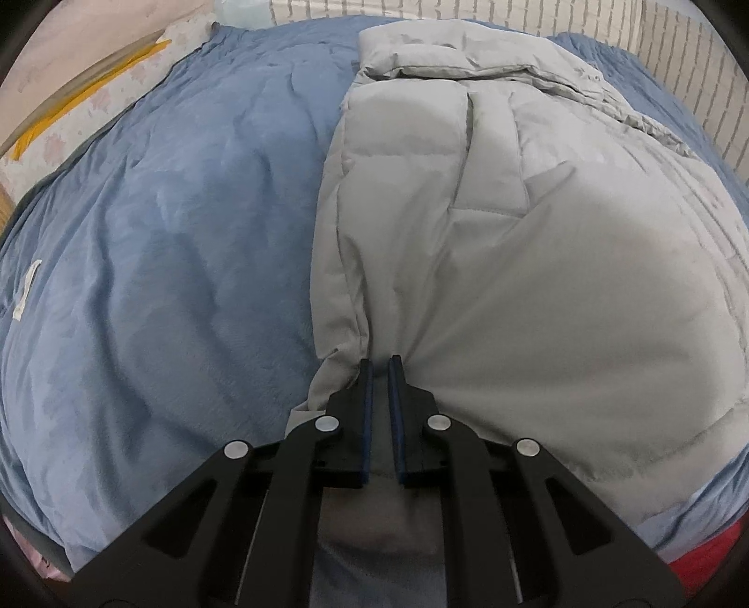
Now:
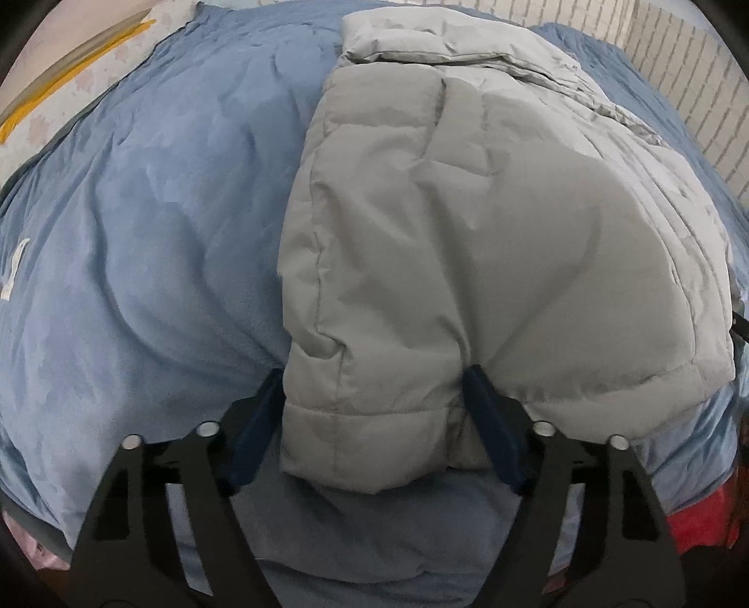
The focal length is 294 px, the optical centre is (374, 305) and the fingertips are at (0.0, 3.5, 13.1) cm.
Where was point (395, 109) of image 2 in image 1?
[421, 134]
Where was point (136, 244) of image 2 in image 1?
[143, 280]
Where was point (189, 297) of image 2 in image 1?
[195, 347]
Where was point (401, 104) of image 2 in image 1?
[427, 128]
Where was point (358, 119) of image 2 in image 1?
[381, 148]
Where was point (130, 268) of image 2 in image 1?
[135, 307]
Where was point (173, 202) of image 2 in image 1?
[184, 234]
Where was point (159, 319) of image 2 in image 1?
[161, 370]
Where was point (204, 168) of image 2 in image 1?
[216, 197]
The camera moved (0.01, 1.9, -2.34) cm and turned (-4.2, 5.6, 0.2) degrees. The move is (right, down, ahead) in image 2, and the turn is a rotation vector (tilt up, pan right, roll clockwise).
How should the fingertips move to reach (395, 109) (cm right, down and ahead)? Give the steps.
Same point in image 1: (421, 134)
Lens distortion: too large to triangulate
Depth by eye ≈ 15.7 cm
Right of the camera ≈ 1.4 cm
Down from the camera ≈ -12.6 cm
Offset = (right, down, depth) − fingertips = (1.4, -12.6, 15.7) − (0.0, 3.5, 13.1) = (1.4, -16.1, 2.6) cm
Would closing now pinch that exact spot? no
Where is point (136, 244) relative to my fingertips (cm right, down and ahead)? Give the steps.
Same point in image 1: (143, 280)
Lens distortion: too large to triangulate
Depth by eye ≈ 16.2 cm
Right of the camera ≈ -17.9 cm
Down from the camera ≈ -4.6 cm
Offset = (right, down, depth) − fingertips = (-17.9, -4.6, 16.2) − (0.0, 3.5, 13.1) = (-17.9, -8.1, 3.1) cm
Would closing now pinch that exact spot? no
